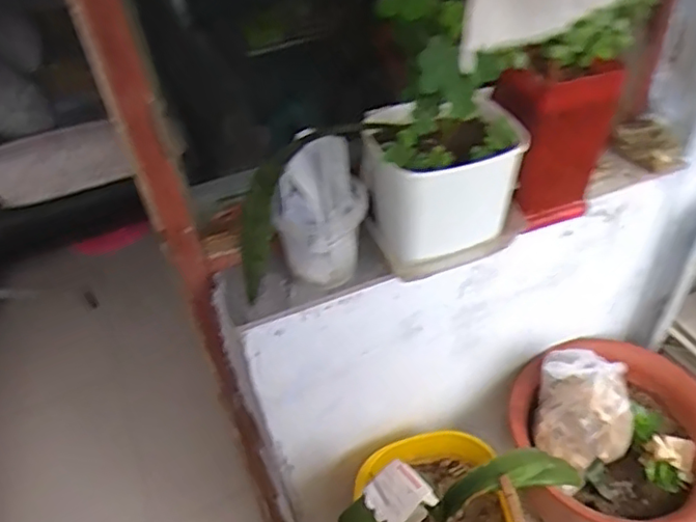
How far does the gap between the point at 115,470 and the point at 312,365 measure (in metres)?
1.12

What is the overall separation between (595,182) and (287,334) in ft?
1.52

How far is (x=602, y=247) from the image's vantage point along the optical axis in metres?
0.97

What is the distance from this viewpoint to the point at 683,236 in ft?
3.38

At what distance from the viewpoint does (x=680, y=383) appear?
1.02 metres

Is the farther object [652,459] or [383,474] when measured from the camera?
[652,459]

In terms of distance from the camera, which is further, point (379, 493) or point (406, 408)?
point (406, 408)

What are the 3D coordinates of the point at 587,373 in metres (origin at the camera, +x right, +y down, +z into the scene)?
(0.348, 0.163, 0.892)

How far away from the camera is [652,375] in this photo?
104.9cm

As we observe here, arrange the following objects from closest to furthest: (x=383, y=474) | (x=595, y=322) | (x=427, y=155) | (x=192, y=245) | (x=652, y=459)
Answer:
(x=427, y=155) < (x=192, y=245) < (x=383, y=474) < (x=652, y=459) < (x=595, y=322)

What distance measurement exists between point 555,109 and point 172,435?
1.44m

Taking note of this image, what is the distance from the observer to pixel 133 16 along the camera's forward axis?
25.52 inches

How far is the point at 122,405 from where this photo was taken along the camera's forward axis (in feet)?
5.70

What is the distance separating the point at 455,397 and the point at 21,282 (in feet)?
4.45

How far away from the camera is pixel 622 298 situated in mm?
1082

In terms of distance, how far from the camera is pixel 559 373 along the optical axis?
0.88 m

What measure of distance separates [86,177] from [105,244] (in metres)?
0.44

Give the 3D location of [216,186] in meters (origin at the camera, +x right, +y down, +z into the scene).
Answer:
(-0.191, -0.108, 0.906)

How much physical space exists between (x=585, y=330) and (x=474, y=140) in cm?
57.6

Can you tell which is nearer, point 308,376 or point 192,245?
point 192,245

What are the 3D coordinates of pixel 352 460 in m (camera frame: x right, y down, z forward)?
(0.007, 0.330, 1.020)

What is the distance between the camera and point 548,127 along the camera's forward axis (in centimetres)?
68.1

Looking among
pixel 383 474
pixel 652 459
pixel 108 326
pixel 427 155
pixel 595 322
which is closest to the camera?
pixel 427 155
